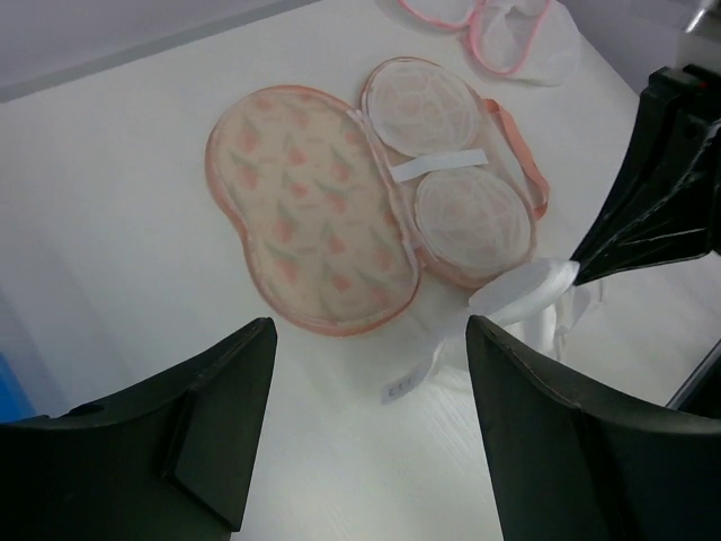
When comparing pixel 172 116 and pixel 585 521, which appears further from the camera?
pixel 172 116

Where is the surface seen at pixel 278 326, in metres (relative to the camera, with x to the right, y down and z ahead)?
(-0.090, 0.056, 0.451)

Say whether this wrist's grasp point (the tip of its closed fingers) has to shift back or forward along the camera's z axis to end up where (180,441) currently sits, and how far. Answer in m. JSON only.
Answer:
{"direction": "back", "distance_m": 0.071}

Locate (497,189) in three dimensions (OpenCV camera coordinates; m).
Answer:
(0.169, -0.104, 0.565)

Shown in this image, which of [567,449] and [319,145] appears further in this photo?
[319,145]

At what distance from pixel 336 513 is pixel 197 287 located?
0.26m

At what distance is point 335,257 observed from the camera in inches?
19.35

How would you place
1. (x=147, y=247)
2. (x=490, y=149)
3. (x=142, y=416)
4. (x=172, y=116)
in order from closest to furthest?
(x=142, y=416)
(x=147, y=247)
(x=172, y=116)
(x=490, y=149)

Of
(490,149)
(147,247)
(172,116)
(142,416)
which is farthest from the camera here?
(490,149)

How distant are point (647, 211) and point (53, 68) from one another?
59.0 cm

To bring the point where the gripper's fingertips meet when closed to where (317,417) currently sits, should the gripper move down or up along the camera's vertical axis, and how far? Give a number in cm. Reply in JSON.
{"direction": "down", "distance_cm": 12.4}

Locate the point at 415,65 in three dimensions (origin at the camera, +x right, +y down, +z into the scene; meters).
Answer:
(0.067, -0.280, 0.598)

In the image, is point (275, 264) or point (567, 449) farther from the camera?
point (275, 264)

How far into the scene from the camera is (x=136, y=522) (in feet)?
0.23

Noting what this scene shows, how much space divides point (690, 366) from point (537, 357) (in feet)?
1.96

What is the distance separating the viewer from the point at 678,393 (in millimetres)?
542

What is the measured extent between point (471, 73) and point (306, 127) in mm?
271

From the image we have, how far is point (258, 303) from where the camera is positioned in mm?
454

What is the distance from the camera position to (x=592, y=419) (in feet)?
0.21

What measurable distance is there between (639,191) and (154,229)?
42.9 centimetres

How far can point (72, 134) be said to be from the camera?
0.47 metres

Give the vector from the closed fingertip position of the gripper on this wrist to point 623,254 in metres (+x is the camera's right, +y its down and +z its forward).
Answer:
(0.161, -0.030, 0.126)

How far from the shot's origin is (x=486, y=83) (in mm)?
637

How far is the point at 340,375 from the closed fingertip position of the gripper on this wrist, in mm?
313

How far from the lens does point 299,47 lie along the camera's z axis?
581mm

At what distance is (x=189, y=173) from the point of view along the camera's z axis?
485 mm

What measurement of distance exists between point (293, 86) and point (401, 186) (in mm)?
191
